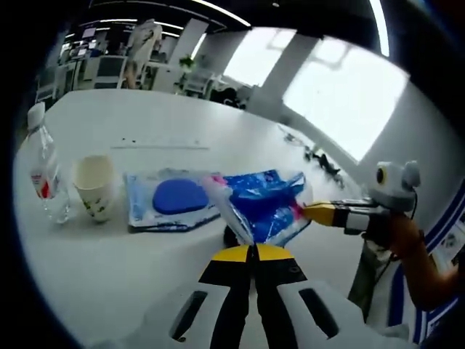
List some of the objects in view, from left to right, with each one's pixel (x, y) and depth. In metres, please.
blue oval object: [173, 196]; 0.251 m
green potted plant: [187, 62]; 2.366 m
office chair: [197, 82]; 2.492 m

